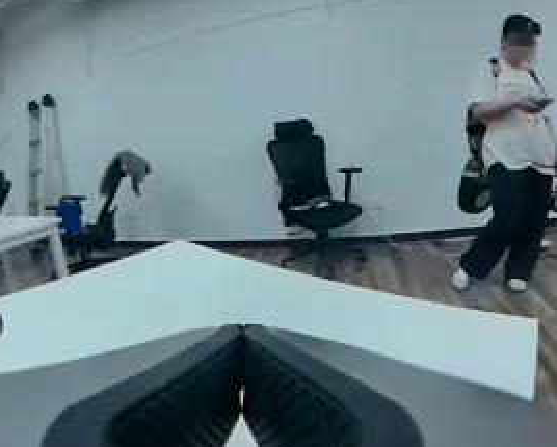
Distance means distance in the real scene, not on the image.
Straight-line distance, the spot at pixel [395, 38] to the spot at pixel [246, 117]: 1.40 meters.
In camera coordinates, the spot at pixel [208, 148] has a depth of 2.68 meters.
The estimated distance from the spot at pixel [373, 36] to the spot at pixel [86, 15] is 2.89 meters.
The spot at pixel [395, 38] is at a depth of 2.16 meters.
The spot at pixel [362, 136] and the spot at pixel [208, 148] sit about 1.33 meters from each other.
